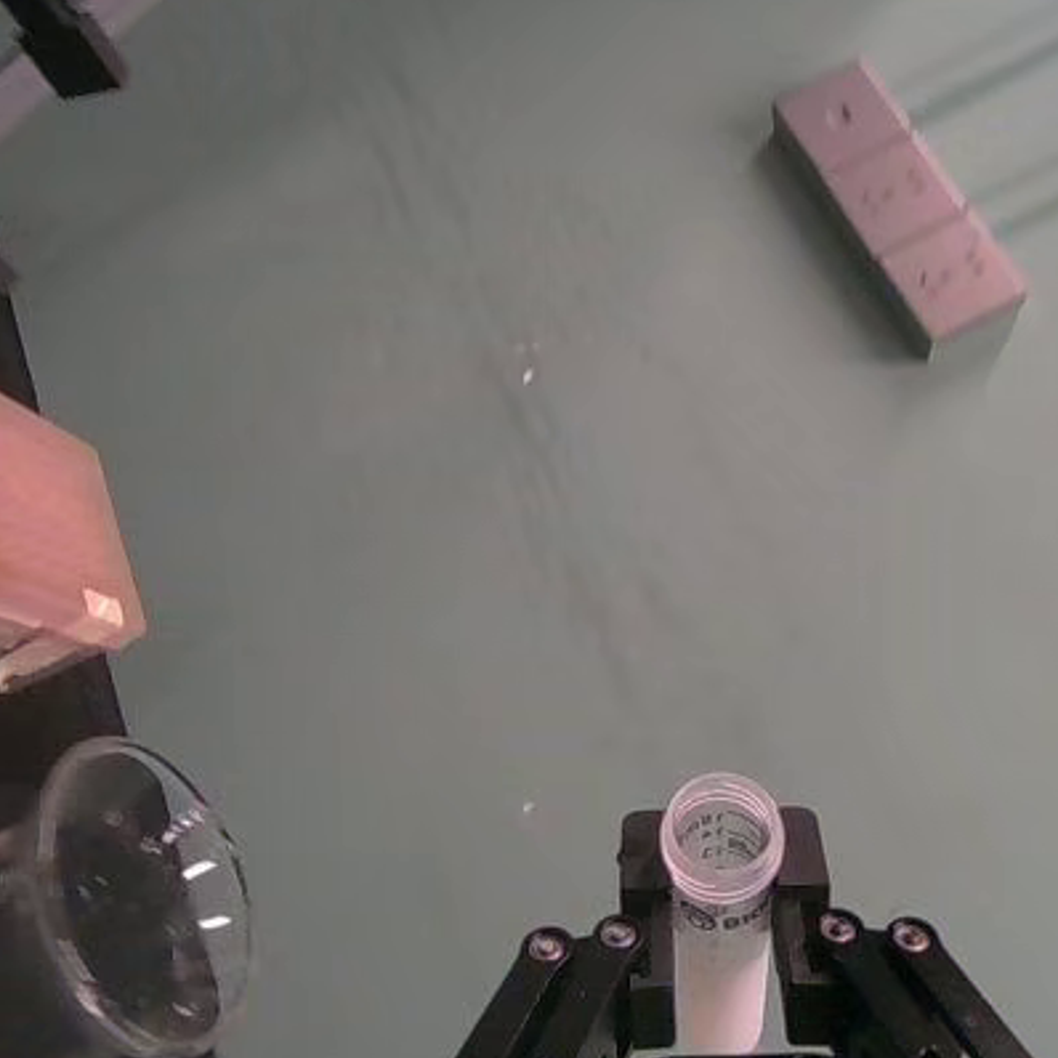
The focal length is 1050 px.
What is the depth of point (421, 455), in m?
0.840
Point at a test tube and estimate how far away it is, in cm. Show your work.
Pixel: (721, 830)
Edges: (673, 914), (769, 914)
Span in the image = 769 − 673 = 96 px
Physical span ≈ 1.4 cm
Distance from the camera = focal length × physical span ÷ span in the image = 1050 × 1.4 ÷ 96 = 15.3 cm
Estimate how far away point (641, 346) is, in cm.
85.0
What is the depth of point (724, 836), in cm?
14.9
